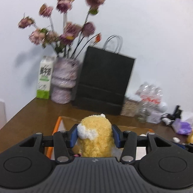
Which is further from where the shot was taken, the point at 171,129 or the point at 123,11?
the point at 171,129

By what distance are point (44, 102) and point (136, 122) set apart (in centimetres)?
50.8

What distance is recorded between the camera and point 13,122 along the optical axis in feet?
1.030

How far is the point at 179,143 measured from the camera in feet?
1.421

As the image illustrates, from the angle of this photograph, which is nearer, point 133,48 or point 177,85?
point 133,48

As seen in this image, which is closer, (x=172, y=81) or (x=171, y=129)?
(x=171, y=129)

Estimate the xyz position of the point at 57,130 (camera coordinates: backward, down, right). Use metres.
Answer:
(-0.258, 0.086, -0.098)

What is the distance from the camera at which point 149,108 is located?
2.131 ft

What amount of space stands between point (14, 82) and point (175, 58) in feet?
3.934

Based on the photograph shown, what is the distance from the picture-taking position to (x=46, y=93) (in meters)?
0.573

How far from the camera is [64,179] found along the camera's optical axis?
0.132 feet

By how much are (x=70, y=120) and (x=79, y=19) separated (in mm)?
579

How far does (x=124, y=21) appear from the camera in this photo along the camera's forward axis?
56.2 centimetres

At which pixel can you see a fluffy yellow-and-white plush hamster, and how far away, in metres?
(95,137), 0.120 metres

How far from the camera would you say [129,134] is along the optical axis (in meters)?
0.098

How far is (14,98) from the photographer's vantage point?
65.8cm

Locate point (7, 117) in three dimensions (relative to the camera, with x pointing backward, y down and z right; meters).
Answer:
(-0.699, 0.170, -0.751)

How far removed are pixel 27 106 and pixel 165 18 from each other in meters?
1.053
